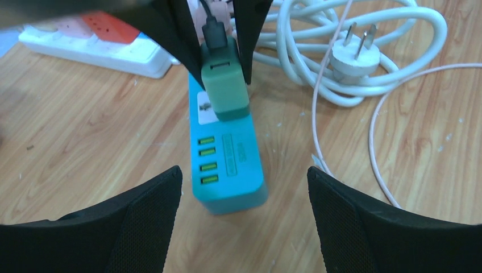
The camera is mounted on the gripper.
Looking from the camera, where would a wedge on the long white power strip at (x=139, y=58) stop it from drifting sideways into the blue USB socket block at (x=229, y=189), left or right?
Right
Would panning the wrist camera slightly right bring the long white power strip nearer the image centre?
No
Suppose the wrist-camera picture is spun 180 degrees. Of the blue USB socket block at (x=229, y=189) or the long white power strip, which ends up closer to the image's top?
The blue USB socket block
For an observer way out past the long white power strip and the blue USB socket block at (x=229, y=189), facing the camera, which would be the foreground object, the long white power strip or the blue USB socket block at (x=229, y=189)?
The long white power strip
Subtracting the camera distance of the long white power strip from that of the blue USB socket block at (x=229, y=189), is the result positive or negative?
Negative
